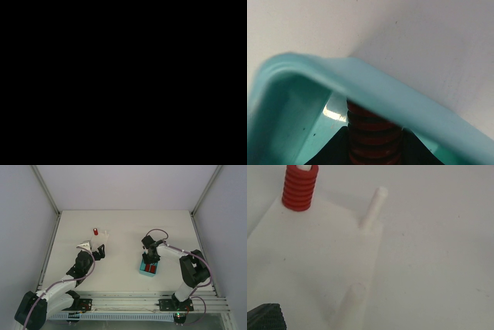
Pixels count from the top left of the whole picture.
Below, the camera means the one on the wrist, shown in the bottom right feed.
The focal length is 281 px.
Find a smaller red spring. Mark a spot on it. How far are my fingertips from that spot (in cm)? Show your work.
Where the fingertips would meet: pixel (412, 322), depth ≈ 9.5 cm
Smaller red spring: pixel (300, 184), depth ≈ 27.0 cm
Ahead = object depth − fingertip depth = 27.0 − 9.5 = 17.5 cm
Right of the fingertips ≈ -10.7 cm
Down from the fingertips ≈ -7.1 cm
Straight-line distance = √(ahead² + right² + down²) = √(17.5² + (-10.7)² + (-7.1)²) = 21.7 cm
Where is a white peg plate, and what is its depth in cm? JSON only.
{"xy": [305, 262], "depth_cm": 26.3}
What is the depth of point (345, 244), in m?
0.297
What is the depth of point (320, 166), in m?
0.384
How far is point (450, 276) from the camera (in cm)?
34.1
